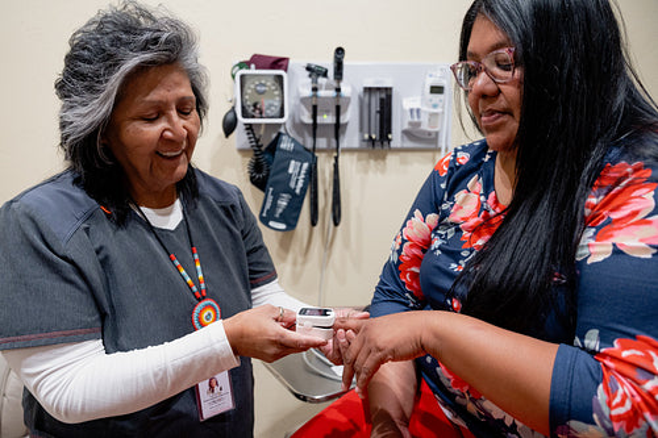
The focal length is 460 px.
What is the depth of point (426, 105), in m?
1.91
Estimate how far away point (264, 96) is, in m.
1.80
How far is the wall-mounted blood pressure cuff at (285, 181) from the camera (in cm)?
186.0
